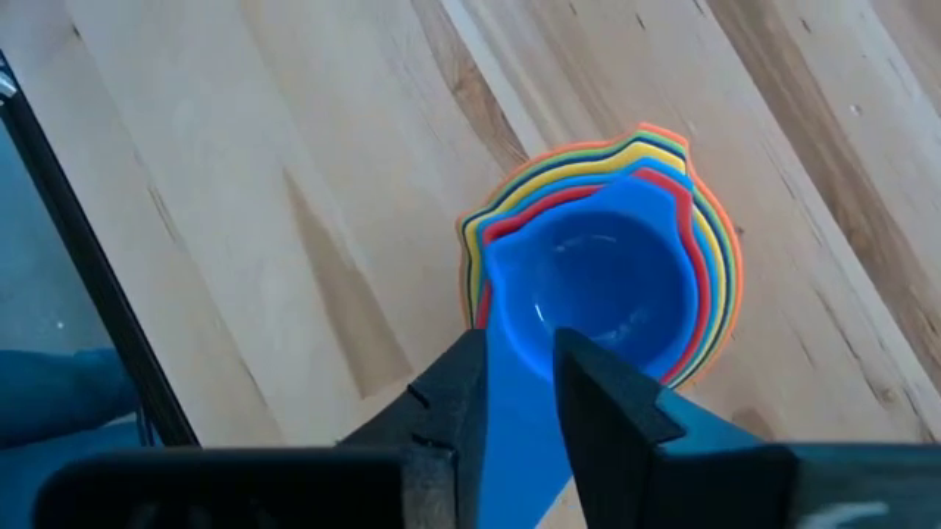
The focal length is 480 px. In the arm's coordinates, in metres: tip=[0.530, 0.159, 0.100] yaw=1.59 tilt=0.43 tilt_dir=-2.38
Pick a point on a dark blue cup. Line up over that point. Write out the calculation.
Dark blue cup: pixel (596, 294)
Going straight down, the gripper lands at: (547, 326)
Offset right in the picture ≈ 0.012 m
Offset up in the picture ≈ 0.009 m
Picture right, in the arm's axes = (cos(yaw), sin(yaw)) = (cos(1.59), sin(1.59)) = (-0.019, 1.000)
Picture up, in the arm's axes = (-sin(yaw), cos(yaw)) = (-1.000, -0.019)
Move = offset right × picture right + offset up × picture up = 0.012 × (-0.019, 1.000) + 0.009 × (-1.000, -0.019) = (-0.009, 0.012) m
Target = tip + move = (0.530, 0.159) + (-0.009, 0.012) = (0.521, 0.171) m
Distance to move = √((-0.009)² + 0.012²) = 0.015 m
Lined up already (within 0.02 m)? 0.015 < 0.02, so yes
